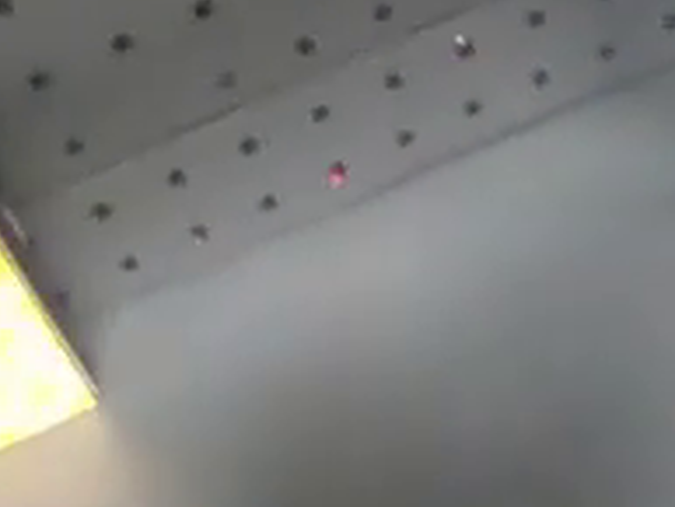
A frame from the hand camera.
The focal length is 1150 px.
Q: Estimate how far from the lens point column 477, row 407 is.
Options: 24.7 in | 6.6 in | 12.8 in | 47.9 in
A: 12.8 in
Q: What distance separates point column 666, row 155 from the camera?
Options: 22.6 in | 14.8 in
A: 14.8 in
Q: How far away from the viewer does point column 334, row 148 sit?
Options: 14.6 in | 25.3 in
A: 14.6 in
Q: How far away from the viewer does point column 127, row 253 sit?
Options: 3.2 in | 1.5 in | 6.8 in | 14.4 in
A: 14.4 in
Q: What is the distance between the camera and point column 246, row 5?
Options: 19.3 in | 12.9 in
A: 12.9 in
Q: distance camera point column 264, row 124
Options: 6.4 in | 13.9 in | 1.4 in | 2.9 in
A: 13.9 in
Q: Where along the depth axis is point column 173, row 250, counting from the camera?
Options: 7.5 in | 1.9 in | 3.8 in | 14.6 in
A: 14.6 in
